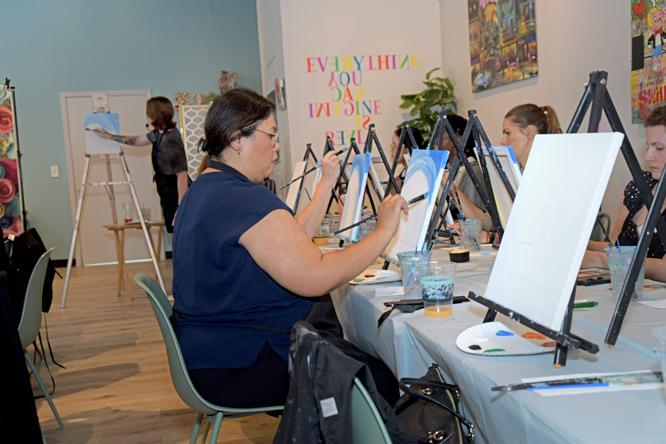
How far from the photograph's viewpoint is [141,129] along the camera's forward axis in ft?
22.8

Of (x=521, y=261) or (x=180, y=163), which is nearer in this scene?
(x=521, y=261)

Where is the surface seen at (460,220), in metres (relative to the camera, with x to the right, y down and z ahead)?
(0.54, -0.01, 2.25)

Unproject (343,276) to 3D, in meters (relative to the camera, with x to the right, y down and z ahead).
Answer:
(0.03, 0.14, 1.33)

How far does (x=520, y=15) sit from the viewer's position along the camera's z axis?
145 inches

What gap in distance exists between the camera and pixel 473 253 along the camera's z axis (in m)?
2.20

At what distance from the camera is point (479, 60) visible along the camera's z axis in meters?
4.33

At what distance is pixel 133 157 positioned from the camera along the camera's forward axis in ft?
22.8

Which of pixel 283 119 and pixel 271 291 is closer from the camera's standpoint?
pixel 271 291

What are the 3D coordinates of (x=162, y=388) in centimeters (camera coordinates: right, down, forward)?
(-89, 87, 276)

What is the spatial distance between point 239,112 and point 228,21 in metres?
6.08

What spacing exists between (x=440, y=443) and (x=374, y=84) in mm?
4307

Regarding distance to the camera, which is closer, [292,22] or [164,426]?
[164,426]

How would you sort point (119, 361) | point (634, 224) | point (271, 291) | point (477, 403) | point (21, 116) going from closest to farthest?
point (477, 403), point (271, 291), point (634, 224), point (119, 361), point (21, 116)

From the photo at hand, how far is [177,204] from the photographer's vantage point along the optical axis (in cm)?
460

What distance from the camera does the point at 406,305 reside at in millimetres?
1422

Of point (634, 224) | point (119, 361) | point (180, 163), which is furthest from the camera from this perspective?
point (180, 163)

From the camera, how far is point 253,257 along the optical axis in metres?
1.29

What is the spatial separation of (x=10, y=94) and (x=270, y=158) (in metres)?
4.82

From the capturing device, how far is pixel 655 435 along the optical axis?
69cm

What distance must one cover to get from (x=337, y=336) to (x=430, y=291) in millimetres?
362

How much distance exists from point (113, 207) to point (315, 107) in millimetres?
2130

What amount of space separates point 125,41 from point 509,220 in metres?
6.84
